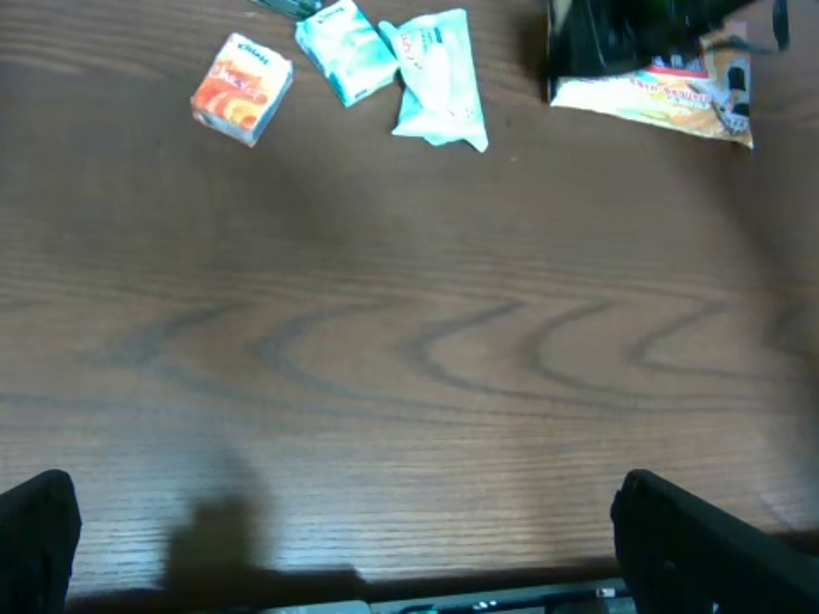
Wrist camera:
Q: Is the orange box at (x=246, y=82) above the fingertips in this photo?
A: Yes.
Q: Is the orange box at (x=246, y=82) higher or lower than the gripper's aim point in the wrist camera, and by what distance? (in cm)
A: Go 4.2 centimeters up.
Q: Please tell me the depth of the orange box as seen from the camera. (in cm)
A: It's 41.8 centimeters away.
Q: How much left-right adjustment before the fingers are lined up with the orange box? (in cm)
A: 7.0 centimeters left or so.
